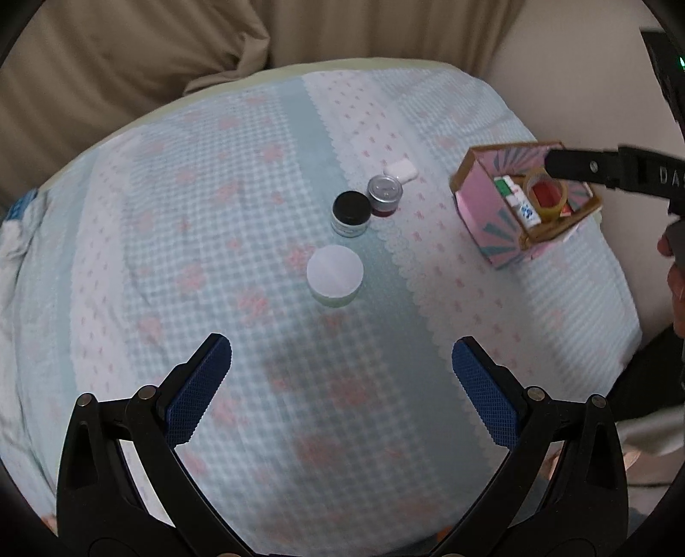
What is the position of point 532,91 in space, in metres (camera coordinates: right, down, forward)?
(0.671, -0.606, 0.596)

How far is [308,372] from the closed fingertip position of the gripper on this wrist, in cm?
20.0

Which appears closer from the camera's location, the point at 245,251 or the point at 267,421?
the point at 267,421

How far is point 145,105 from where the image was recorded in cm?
57.2

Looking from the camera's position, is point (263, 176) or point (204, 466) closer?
point (204, 466)

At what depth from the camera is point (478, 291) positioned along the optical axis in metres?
0.353

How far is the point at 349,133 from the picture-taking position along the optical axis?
47.2 centimetres

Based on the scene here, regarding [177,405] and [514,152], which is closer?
[177,405]

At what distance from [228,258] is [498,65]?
3.663ft

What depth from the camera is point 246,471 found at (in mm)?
235

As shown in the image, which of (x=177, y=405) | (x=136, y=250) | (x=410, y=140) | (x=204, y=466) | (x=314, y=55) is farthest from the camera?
(x=314, y=55)

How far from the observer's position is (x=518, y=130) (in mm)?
534

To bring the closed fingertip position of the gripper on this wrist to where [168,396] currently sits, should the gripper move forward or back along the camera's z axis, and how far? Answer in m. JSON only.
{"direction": "back", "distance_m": 0.069}

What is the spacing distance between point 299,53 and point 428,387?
2.995 ft

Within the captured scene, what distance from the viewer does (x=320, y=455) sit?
25.4 centimetres

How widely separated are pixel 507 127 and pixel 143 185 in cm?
87.9

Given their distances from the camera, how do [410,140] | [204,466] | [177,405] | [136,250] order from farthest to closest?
[410,140] → [136,250] → [204,466] → [177,405]

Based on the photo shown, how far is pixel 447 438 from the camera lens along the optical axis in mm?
266

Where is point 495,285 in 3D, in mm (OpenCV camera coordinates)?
(236, 35, 358)

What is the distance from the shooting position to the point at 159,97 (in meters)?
0.585

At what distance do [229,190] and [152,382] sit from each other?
1.071 feet

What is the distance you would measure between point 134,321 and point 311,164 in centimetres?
39.0

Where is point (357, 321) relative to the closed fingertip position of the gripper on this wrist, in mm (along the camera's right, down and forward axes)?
(19, 38, 199)

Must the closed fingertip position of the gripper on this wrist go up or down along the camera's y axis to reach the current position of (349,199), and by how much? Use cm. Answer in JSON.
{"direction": "up", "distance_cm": 12.3}

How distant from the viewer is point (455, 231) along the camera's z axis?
0.397m

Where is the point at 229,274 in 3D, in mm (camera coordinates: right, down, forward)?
(-158, 15, 343)

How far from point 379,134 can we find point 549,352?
50.4cm
